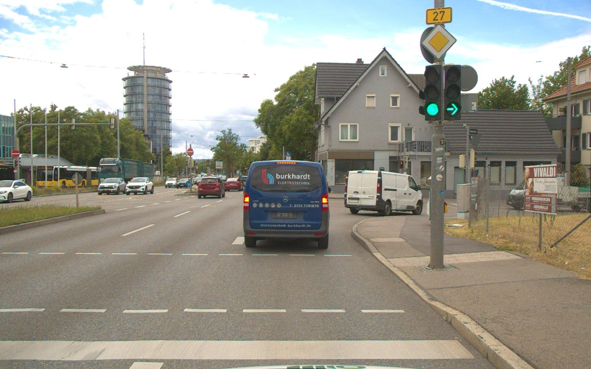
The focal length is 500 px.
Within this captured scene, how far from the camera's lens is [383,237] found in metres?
12.1

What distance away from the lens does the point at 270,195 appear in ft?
32.6

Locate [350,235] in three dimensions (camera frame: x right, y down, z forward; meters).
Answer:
(1.39, 1.45, 13.88)

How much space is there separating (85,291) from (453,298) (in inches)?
191

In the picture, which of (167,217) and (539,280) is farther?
(167,217)

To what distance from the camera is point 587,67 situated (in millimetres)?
44790

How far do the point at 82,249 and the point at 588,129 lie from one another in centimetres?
4548

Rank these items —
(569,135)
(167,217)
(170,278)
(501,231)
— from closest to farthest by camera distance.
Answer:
(170,278), (501,231), (167,217), (569,135)

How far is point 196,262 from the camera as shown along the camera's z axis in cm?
915

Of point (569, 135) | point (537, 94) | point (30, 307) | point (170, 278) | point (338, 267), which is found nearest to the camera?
point (30, 307)

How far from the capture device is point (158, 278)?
25.4 ft

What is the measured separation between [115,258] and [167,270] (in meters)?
1.71

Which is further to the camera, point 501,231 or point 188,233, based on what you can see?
point 188,233

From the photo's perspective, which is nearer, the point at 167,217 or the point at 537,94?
the point at 167,217

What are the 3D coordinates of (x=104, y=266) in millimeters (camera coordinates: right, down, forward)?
(-3349, 1387, 8493)

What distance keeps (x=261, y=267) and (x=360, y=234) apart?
4.89 m

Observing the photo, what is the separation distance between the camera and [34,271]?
7958 mm

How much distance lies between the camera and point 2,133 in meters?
62.6

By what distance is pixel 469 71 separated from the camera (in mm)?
8258

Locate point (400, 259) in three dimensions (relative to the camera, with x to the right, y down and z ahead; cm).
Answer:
(189, 141, 940)

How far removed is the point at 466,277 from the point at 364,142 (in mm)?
36700

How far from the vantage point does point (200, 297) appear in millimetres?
6611

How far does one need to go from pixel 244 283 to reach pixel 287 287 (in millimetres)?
677
